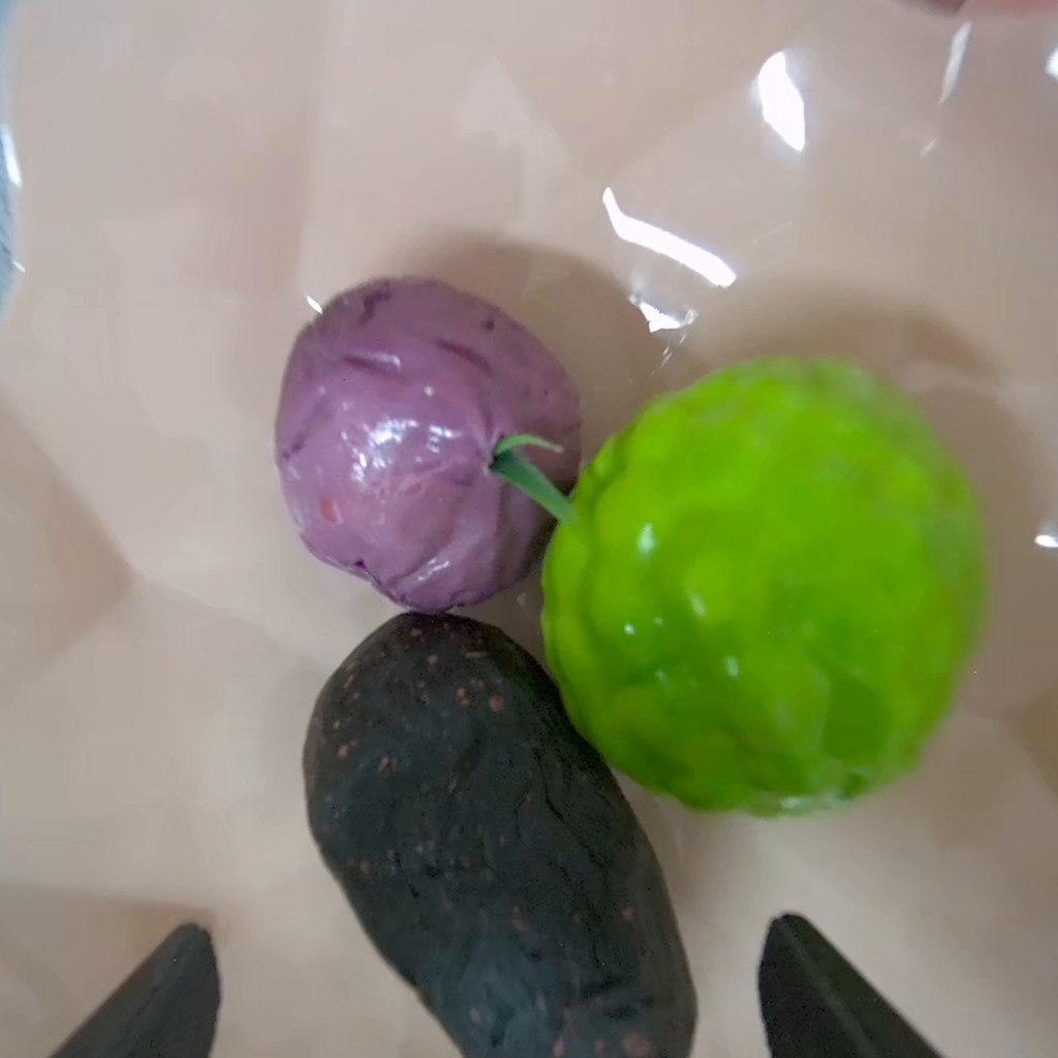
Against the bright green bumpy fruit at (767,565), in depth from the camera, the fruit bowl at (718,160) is farther.
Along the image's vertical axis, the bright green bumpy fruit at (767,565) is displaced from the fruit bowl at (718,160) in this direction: down.
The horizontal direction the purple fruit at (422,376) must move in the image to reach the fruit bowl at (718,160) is right.
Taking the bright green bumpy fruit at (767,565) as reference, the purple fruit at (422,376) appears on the left side in the photo.
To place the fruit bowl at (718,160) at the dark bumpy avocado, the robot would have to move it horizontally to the left in the image.
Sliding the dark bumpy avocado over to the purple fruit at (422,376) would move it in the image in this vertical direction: up.
